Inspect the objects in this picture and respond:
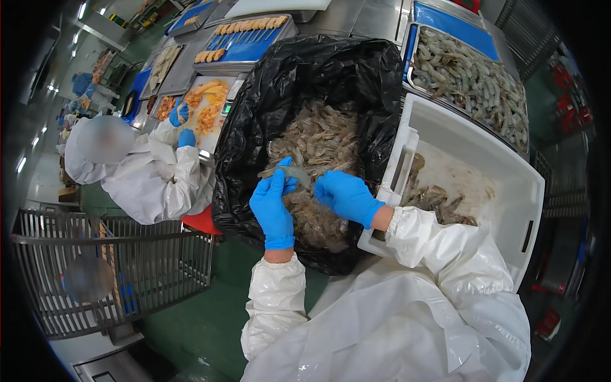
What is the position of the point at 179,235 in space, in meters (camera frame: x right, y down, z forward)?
(-0.805, 0.312, 1.052)

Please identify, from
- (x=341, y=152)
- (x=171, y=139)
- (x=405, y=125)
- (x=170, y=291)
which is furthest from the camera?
(x=170, y=291)

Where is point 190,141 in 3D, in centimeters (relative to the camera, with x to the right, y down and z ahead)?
(-46.2, -18.8, 68.6)

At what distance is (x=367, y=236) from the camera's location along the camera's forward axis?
400 mm

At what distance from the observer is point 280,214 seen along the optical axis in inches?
12.52

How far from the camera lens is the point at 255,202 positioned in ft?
1.088

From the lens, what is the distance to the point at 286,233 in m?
0.320

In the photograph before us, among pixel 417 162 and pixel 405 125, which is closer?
pixel 405 125

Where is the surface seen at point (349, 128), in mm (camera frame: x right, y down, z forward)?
(129, -165, 523)

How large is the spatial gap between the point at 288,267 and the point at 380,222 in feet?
0.584

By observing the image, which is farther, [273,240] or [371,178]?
[371,178]

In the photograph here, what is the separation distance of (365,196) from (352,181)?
40mm

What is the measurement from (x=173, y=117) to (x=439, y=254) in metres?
1.020

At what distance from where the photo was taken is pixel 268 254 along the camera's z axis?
1.050 ft

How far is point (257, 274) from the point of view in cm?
31.3

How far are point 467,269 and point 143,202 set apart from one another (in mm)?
853

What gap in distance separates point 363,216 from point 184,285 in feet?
4.597

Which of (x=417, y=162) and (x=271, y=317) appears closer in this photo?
(x=271, y=317)

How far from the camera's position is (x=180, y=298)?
104.6 cm

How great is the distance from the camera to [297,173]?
350 mm

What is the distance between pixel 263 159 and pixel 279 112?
0.486ft

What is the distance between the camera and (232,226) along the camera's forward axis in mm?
507

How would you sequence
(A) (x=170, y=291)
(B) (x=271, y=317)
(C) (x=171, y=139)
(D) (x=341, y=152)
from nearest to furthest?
(B) (x=271, y=317) < (D) (x=341, y=152) < (C) (x=171, y=139) < (A) (x=170, y=291)
